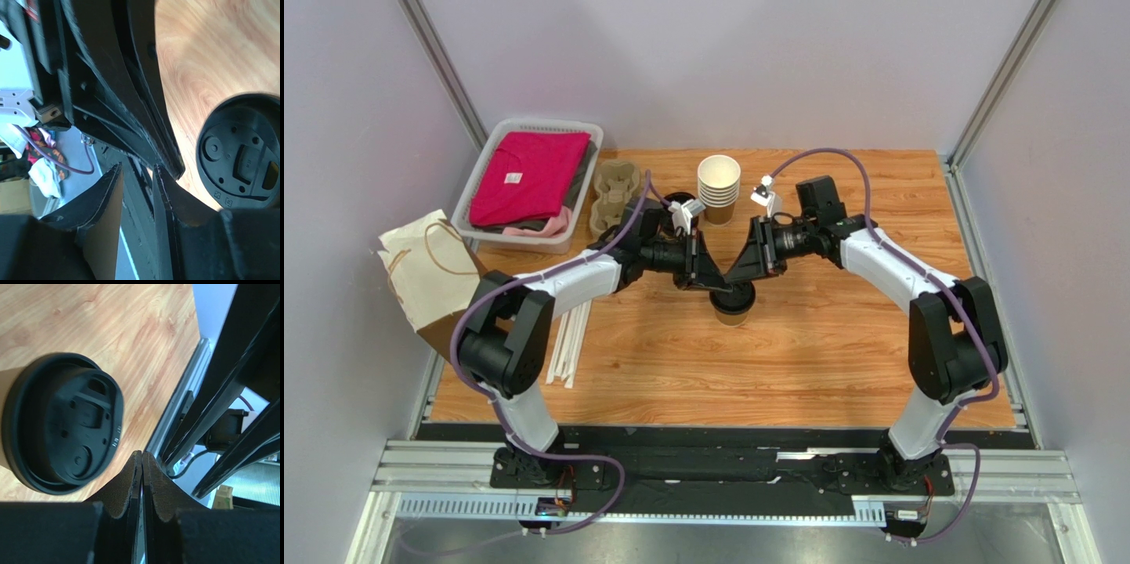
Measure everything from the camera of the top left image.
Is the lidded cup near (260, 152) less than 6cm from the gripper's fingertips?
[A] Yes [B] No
B
